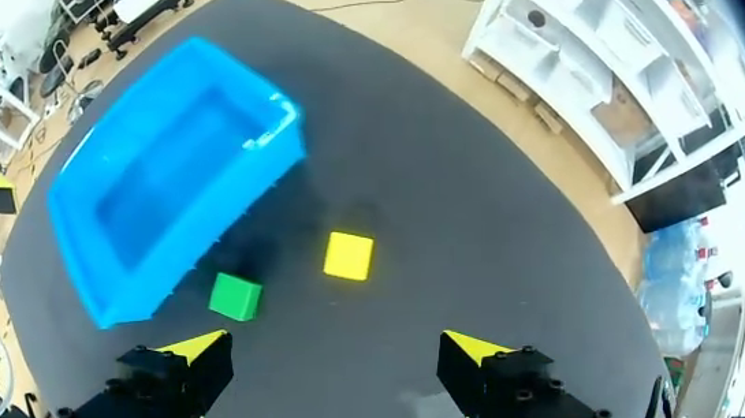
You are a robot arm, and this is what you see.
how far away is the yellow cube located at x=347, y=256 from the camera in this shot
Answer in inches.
8.1
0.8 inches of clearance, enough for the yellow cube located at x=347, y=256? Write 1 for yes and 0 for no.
0
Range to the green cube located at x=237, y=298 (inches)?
8.0
